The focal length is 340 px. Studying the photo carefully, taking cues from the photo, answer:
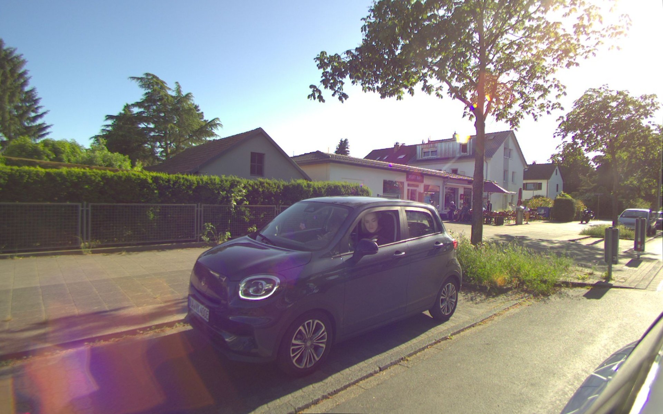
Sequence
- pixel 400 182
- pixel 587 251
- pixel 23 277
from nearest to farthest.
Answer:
pixel 23 277, pixel 587 251, pixel 400 182

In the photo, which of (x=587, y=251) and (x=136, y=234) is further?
(x=587, y=251)

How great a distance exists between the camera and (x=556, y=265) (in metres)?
7.86

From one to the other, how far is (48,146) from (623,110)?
3194cm

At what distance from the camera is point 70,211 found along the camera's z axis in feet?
24.8

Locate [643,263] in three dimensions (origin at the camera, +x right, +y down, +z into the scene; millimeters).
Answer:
(8465, 1548, 9181)

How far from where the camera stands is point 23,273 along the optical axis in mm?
5514

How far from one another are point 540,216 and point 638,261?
2592cm

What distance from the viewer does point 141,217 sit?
846 cm

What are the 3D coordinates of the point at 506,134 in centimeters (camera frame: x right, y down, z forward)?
(2072, -763, 3963)

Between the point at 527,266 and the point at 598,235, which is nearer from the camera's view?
the point at 527,266

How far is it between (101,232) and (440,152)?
4004 centimetres

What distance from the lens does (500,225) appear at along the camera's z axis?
68.5ft

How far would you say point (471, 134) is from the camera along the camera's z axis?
129 ft

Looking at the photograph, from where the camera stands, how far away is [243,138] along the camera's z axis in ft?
49.7

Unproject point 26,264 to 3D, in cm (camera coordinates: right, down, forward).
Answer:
(-541, 107, 617)

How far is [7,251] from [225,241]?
639 cm

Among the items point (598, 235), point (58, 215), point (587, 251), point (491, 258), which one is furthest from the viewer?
point (598, 235)

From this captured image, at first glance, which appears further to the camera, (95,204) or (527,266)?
(95,204)

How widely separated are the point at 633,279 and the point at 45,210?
12.6 metres

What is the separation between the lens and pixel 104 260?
6.84m

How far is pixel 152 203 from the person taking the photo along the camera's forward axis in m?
8.46

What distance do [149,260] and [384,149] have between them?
49772mm
